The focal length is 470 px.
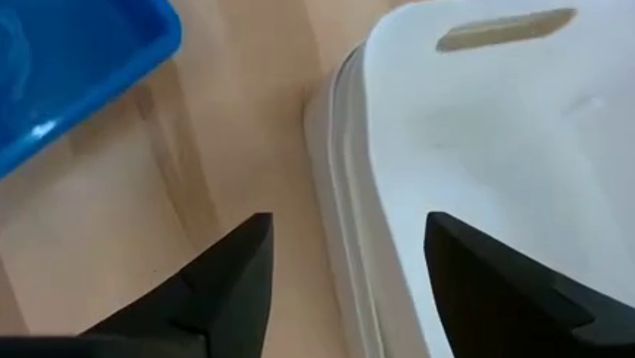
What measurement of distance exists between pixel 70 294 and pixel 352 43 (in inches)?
7.53

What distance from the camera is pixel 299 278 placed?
25.9 cm

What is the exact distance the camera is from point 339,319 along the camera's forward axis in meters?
0.265

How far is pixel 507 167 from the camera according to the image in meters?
0.282

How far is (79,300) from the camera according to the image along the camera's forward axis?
0.763 feet

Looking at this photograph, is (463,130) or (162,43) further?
(463,130)

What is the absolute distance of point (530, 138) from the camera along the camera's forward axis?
0.915 feet

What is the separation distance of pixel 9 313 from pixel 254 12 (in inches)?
7.39

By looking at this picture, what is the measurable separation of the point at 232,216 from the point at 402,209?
0.305ft

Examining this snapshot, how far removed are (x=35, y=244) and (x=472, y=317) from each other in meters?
0.213

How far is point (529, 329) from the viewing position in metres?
0.070

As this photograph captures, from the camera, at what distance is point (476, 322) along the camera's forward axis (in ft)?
0.280

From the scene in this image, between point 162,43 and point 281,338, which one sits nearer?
point 162,43

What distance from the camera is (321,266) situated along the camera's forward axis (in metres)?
0.262

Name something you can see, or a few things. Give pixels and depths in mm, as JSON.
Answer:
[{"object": "white baskets", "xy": [553, 176], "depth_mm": 278}]

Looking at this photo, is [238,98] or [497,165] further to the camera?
[497,165]

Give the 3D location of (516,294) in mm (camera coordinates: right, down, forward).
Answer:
(30, 17, 72)

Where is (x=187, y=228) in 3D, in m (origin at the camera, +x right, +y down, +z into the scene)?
(-0.066, 0.025, 0.244)
